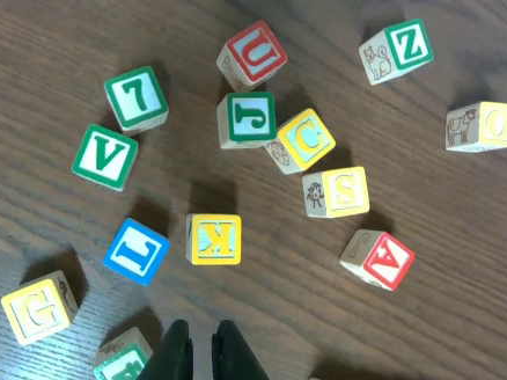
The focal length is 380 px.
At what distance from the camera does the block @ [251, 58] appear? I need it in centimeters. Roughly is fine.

23 centimeters

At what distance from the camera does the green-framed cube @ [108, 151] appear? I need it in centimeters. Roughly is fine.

22 centimeters

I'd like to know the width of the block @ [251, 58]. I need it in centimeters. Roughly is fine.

4 centimeters

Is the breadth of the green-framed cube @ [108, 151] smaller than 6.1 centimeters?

yes

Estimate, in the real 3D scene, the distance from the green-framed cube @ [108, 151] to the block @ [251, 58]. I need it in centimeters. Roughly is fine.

10 centimeters

